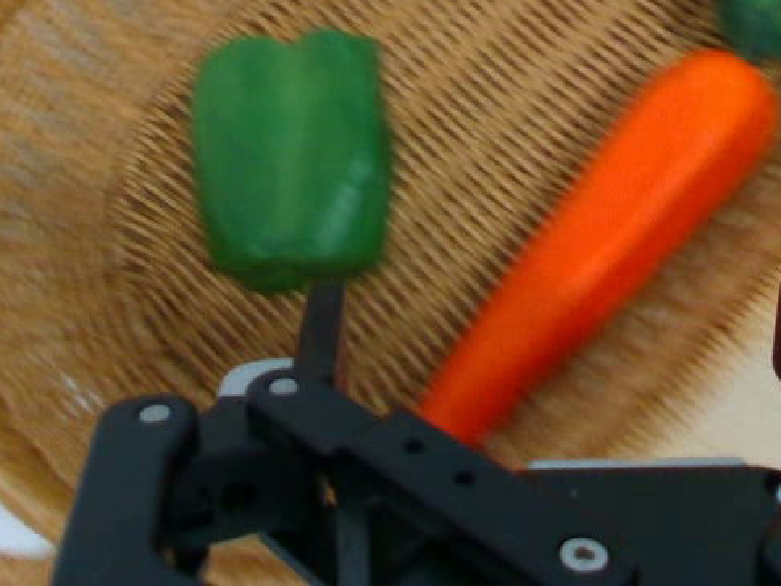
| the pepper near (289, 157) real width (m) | 0.060 |
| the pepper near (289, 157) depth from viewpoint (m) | 0.288 |
